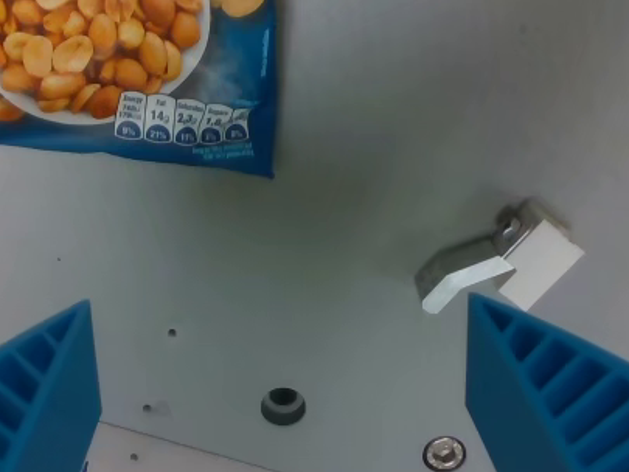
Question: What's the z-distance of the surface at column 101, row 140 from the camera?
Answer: ~12.6 inches

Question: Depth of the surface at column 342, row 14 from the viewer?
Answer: ~12.9 inches

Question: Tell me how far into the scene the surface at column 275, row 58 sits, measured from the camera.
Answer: ~12.6 inches

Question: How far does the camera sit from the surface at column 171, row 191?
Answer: ~13.8 inches

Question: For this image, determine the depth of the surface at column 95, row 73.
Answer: ~12.2 inches

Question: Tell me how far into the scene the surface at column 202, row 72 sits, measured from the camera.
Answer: ~12.3 inches

